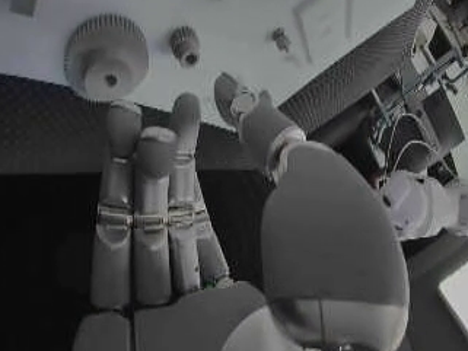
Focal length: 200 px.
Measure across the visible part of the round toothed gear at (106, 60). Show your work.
Real size ≈ 5.0 cm
Endpoints: (106, 15), (106, 101)
Size in the image = 101 − 15 = 86 px
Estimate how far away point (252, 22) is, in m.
0.159
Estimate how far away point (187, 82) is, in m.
0.190
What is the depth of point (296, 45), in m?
0.213
